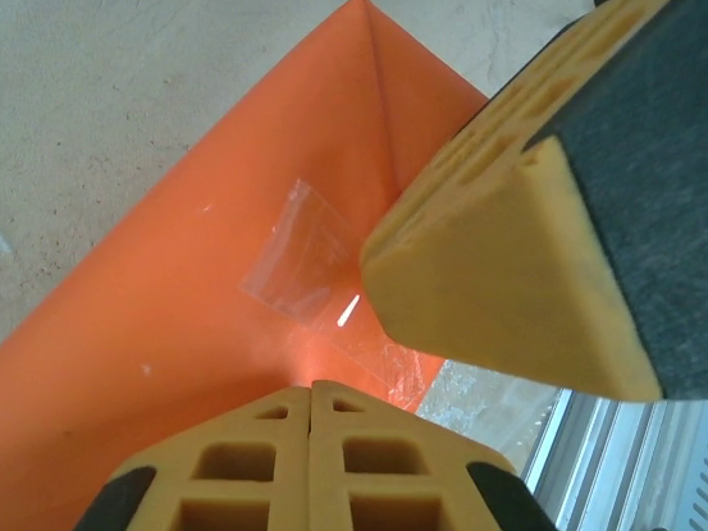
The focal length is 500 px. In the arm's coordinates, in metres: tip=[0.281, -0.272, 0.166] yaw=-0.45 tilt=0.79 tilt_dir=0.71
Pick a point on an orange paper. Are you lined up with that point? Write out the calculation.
Orange paper: pixel (151, 342)
Going straight down, the gripper lands at: (183, 372)
Error right in the image ≈ -0.030 m
Error up in the image ≈ 0.011 m
Image right, in the arm's axes = (cos(yaw), sin(yaw)) = (cos(-0.45), sin(-0.45)) = (0.900, -0.435)
Image up, in the arm's axes = (-sin(yaw), cos(yaw)) = (0.435, 0.900)
Move = error right × image right + error up × image up = -0.030 × (0.900, -0.435) + 0.011 × (0.435, 0.900) = (-0.022, 0.023) m
Goal = tip + move = (0.281, -0.272) + (-0.022, 0.023) = (0.259, -0.249) m
Length of the move = √((-0.022)² + 0.023²) = 0.032 m
Lined up (within 0.02 m)? 0.032 ≥ 0.02, so no
